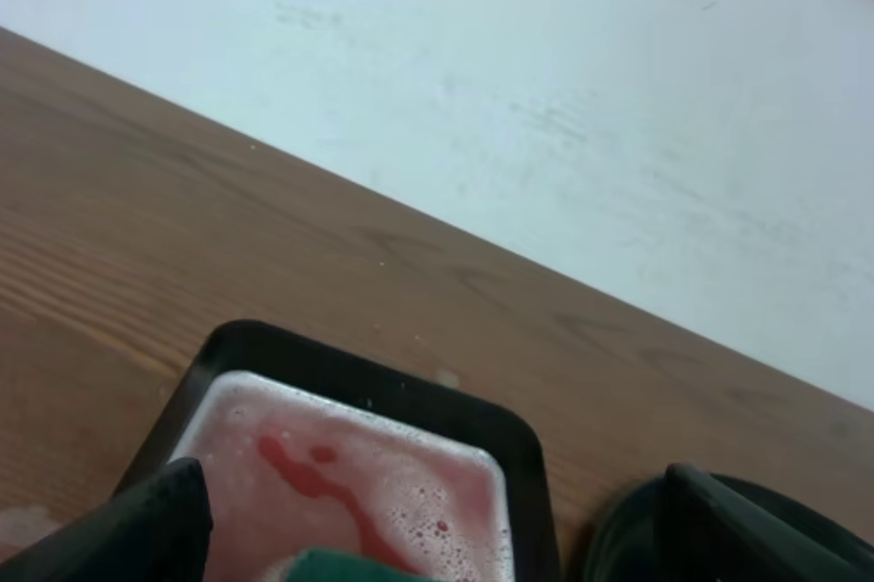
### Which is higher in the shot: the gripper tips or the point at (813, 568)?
the gripper tips

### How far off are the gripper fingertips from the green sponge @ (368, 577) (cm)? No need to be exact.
16 cm

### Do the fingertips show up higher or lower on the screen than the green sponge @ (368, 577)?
higher

